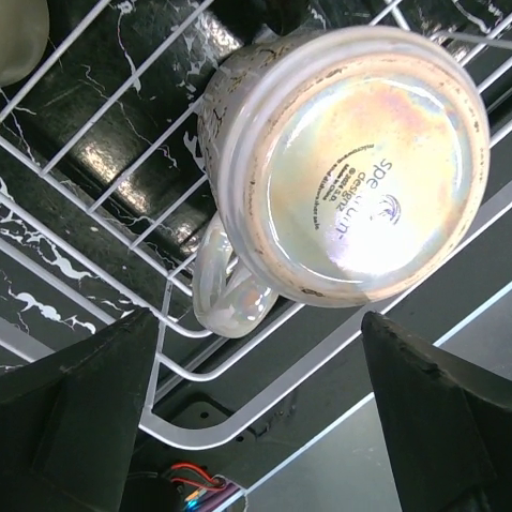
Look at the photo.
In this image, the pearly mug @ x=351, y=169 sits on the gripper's right.
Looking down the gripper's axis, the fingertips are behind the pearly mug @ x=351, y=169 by 1.4 centimetres.
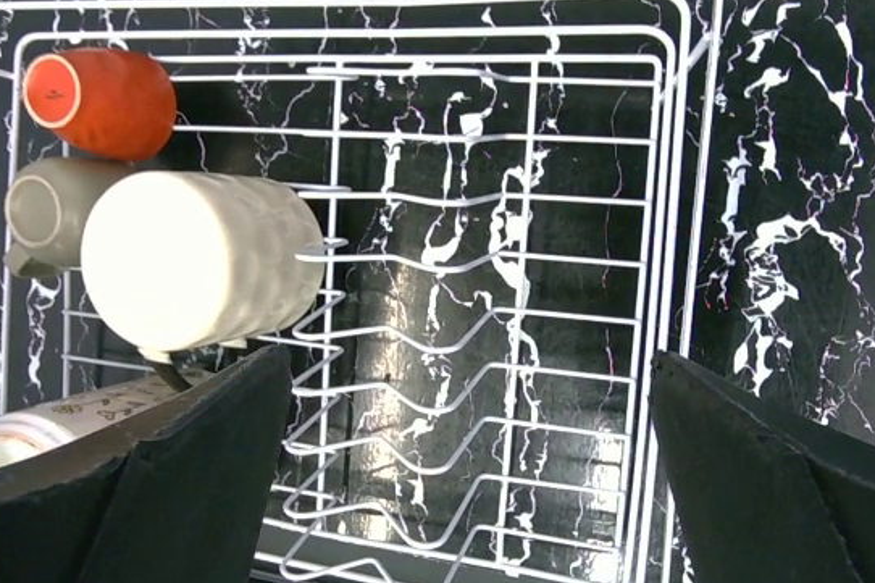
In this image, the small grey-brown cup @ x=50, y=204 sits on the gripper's left.
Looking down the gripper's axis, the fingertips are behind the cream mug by 10.5 centimetres.
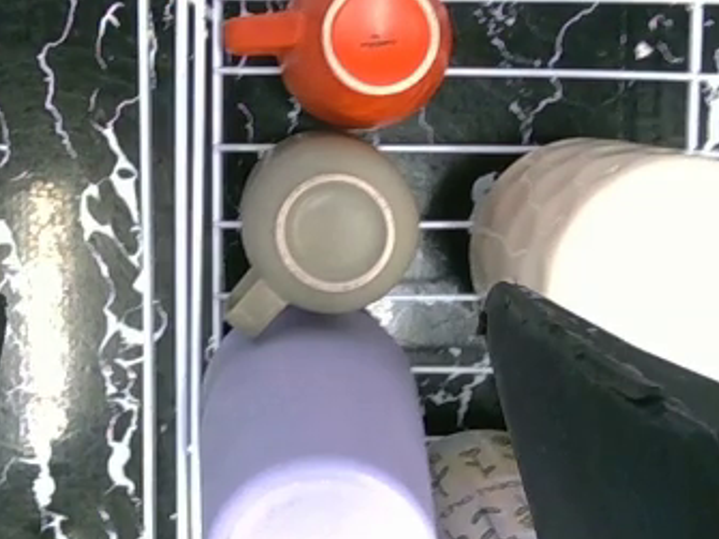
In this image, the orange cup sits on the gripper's right.
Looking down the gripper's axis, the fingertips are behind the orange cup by 13.1 centimetres.
